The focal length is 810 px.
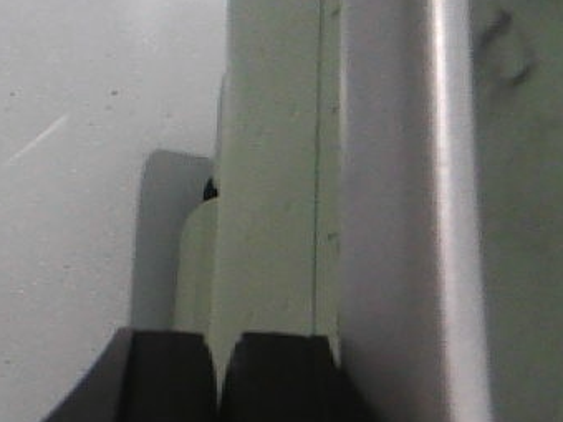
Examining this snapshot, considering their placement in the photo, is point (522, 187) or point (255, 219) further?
point (255, 219)

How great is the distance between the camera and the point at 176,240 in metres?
0.35

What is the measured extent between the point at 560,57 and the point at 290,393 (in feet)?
0.25

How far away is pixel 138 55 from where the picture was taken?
1.174 feet

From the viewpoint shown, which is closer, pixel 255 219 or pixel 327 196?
pixel 327 196

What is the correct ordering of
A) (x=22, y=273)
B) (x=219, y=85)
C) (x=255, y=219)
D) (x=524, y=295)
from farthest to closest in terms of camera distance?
1. (x=219, y=85)
2. (x=22, y=273)
3. (x=255, y=219)
4. (x=524, y=295)

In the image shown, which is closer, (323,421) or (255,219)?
(323,421)

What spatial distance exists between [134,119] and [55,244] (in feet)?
0.22

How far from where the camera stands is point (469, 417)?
9.7 cm

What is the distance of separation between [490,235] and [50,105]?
0.23 metres

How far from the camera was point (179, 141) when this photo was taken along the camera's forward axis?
1.178 feet

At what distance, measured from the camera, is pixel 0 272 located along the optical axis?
30.3 centimetres

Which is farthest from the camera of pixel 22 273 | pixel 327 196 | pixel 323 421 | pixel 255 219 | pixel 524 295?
pixel 22 273

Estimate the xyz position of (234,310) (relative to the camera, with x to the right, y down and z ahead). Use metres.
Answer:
(-0.012, 0.025, 0.201)

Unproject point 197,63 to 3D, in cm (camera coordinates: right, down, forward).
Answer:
(-3.9, -6.8, 37.4)

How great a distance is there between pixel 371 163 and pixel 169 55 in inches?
10.54

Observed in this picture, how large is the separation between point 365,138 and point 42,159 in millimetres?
232

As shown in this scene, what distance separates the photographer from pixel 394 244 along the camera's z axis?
0.11 metres

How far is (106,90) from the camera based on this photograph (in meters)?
0.34

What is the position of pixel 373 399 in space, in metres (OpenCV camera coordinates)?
(0.012, 0.024, 0.107)

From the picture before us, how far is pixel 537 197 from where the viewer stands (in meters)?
0.14

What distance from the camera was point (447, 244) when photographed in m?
0.10

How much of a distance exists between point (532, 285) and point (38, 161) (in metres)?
0.23
